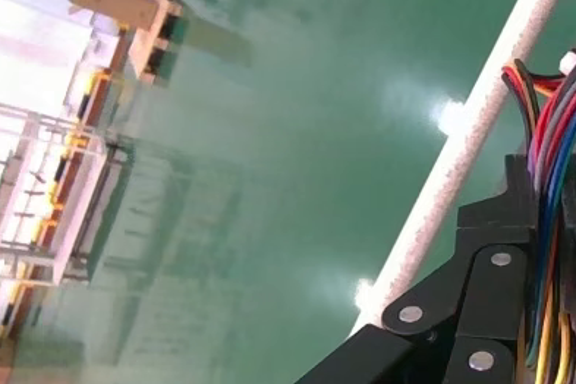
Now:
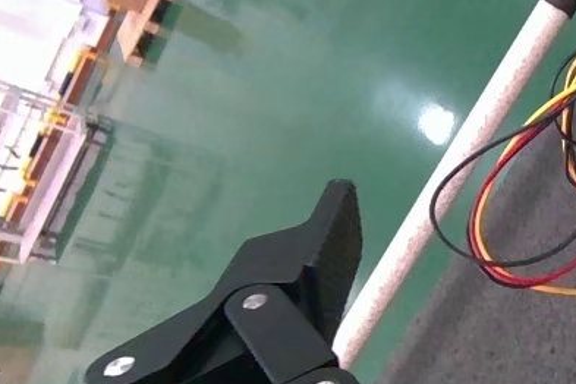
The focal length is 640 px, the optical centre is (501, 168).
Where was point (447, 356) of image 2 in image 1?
hidden
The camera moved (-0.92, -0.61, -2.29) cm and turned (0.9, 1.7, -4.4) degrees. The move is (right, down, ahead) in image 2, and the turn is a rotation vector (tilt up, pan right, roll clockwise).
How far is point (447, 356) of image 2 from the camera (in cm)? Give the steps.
Same point in image 1: hidden, so can't triangulate
Estimated depth ≈ 54.8 cm
